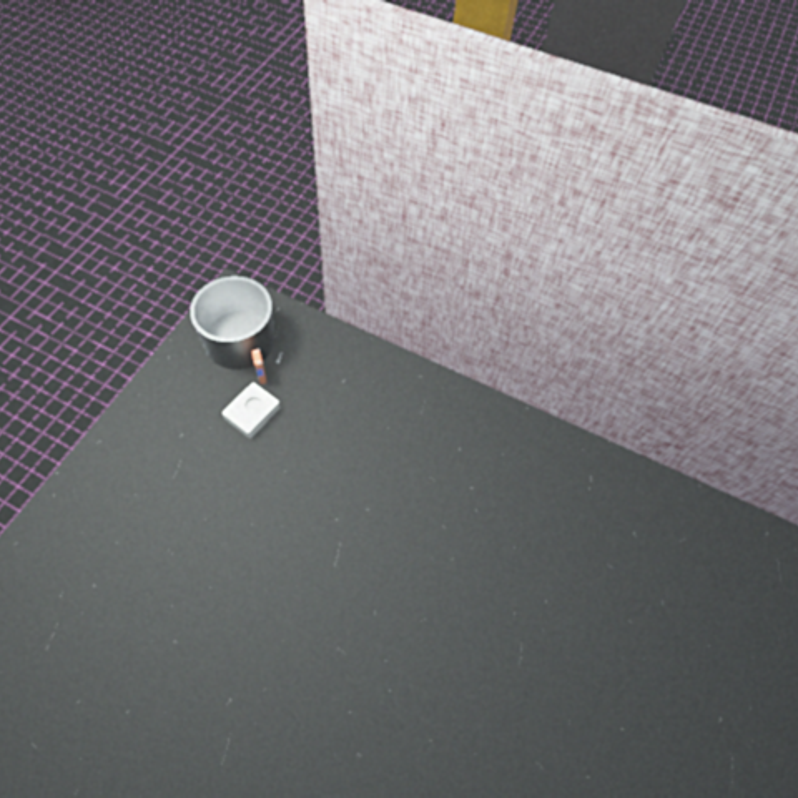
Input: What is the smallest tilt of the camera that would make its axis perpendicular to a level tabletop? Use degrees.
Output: 30°
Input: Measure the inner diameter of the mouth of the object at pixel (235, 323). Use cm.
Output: 12.0 cm
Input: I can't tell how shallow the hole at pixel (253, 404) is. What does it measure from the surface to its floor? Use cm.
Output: 1.0 cm
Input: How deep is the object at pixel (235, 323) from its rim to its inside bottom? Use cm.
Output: 8.3 cm
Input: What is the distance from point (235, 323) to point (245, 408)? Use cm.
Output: 17.9 cm
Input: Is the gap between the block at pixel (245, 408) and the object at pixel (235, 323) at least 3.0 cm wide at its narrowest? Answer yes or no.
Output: yes
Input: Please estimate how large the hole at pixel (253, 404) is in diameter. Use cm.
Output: 2.8 cm
